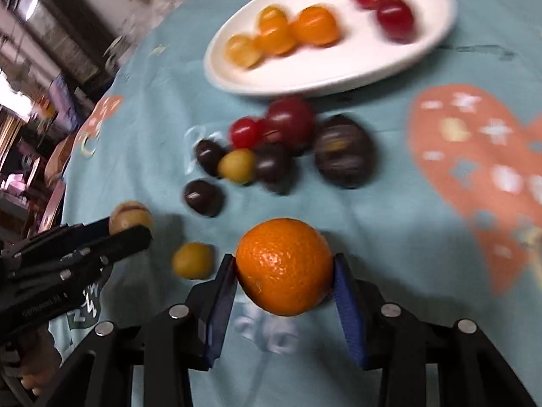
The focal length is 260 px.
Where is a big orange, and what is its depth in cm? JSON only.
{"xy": [283, 257], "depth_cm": 10.3}
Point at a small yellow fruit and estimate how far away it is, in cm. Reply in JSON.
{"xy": [192, 261], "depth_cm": 16.2}
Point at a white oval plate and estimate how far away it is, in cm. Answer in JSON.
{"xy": [364, 57], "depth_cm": 19.5}
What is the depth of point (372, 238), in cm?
13.9
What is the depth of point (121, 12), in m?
1.014
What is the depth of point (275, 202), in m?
0.175
